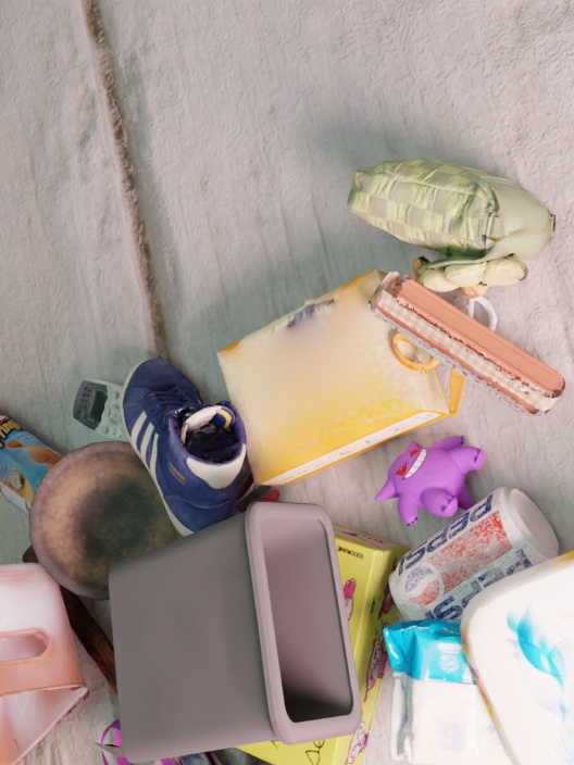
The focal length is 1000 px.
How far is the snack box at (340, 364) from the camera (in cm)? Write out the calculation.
Edges: (252, 469), (464, 379)
Actual size ≈ 22.1 cm
Apparent size = √((464 - 252)² + (469 - 379)²) = 230 px
Depth = focal length × actual size / apparent size = 1000 × 22.1 / 230 = 96.1 cm
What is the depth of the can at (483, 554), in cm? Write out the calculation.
Edges: (397, 608), (543, 514)
Actual size ≈ 15.0 cm
Apparent size = √((543 - 397)² + (608 - 514)²) = 174 px
Depth = focal length × actual size / apparent size = 1000 × 15.0 / 174 = 86.2 cm
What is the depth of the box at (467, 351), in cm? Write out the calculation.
Edges: (378, 286), (556, 401)
Actual size ≈ 18.3 cm
Apparent size = √((556 - 378)² + (401 - 286)²) = 212 px
Depth = focal length × actual size / apparent size = 1000 × 18.3 / 212 = 86.3 cm
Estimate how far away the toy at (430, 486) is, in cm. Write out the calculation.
Edges: (375, 498), (470, 498)
Actual size ≈ 8.7 cm
Apparent size = 470 - 375 = 95 px
Depth = focal length × actual size / apparent size = 1000 × 8.7 / 95 = 91.6 cm
